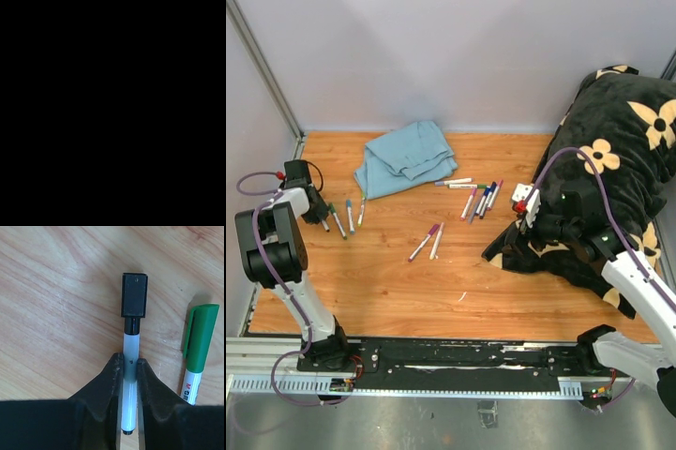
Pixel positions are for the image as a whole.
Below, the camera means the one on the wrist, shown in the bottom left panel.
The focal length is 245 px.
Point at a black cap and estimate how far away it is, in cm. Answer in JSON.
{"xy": [134, 295], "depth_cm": 12.4}
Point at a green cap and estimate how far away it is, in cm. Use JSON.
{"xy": [201, 337], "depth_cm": 13.9}
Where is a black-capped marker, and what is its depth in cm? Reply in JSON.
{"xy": [128, 349], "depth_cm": 13.7}
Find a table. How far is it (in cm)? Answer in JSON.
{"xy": [22, 266], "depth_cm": 13.1}
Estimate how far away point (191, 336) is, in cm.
14.4
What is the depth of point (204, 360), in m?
0.146
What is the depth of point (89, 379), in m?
0.156
